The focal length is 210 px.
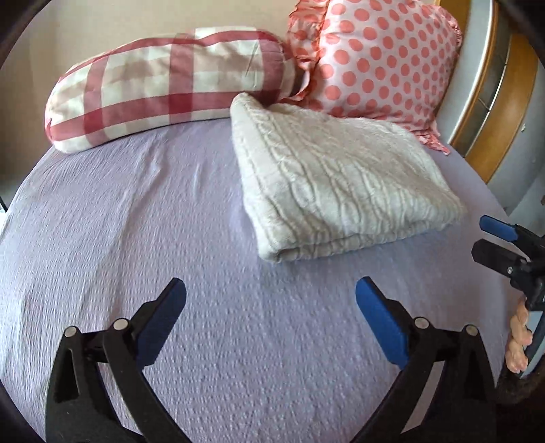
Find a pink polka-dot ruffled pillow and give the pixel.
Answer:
[378, 57]

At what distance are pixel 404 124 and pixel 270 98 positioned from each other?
12.84 inches

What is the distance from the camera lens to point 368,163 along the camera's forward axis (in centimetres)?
15.2

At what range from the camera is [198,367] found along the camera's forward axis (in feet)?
0.330

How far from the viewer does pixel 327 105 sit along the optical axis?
31.2cm

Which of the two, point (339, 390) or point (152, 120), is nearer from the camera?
point (339, 390)

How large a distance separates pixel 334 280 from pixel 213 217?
112 millimetres

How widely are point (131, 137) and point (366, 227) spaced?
0.313 m

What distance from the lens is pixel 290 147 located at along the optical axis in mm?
150

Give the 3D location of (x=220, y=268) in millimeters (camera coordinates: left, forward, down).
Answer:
(37, 147, 33)

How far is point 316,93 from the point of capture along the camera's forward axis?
300mm

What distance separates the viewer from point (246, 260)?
15.4cm

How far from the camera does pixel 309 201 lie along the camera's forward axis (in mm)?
133

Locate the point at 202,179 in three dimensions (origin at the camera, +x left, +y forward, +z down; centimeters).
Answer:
(7.0, 20.1, -4.4)

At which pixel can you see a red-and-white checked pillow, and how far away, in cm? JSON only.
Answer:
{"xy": [170, 85], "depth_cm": 20.5}

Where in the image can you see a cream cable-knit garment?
[337, 180]

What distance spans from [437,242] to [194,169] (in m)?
0.294

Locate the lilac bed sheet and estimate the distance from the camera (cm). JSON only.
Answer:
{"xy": [136, 218], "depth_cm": 16.1}

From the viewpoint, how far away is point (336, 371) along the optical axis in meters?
0.107

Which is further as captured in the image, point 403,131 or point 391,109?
point 391,109

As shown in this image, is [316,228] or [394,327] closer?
[394,327]
